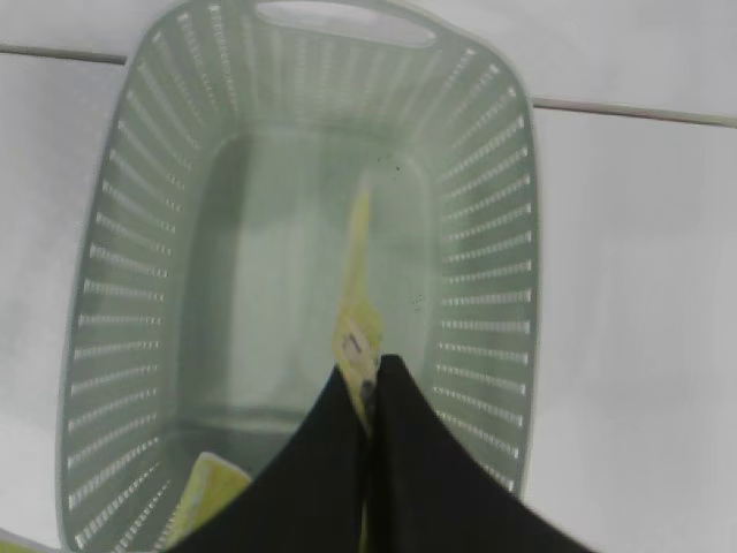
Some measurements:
Is pixel (514, 404) nearer the camera than pixel (410, 361), or is it the reverse? Answer in a sentence.
Comparing pixel (514, 404) with pixel (410, 361), the nearer to the camera is pixel (514, 404).
Report the point-to-point distance between pixel (514, 404) and pixel (206, 115). Answer in a sentence.
The actual distance between pixel (514, 404) and pixel (206, 115) is close to 7.2 inches.
distance from pixel (440, 107) to pixel (410, 361)? Tell me briefly.
The distance from pixel (440, 107) to pixel (410, 361) is 4.7 inches.
How far is pixel (213, 259) located from pixel (88, 277)? Tell me briefly.
The 3D distance between pixel (213, 259) and pixel (88, 277) comes to 3.1 inches.
How far from the camera would you say pixel (206, 115) is? Answer in a sentence.
As far as I can tell, pixel (206, 115) is 10.2 inches from the camera.
What's the z-distance of pixel (213, 259) from the camera? Tell me briefly.
From the lens, pixel (213, 259) is about 10.7 inches away.
How far off is pixel (440, 107) from whoever took this picture? Tell me briefly.
The distance between the lens and pixel (440, 107) is 9.8 inches.
Pixel (287, 249) closer than pixel (88, 277)?
Nope
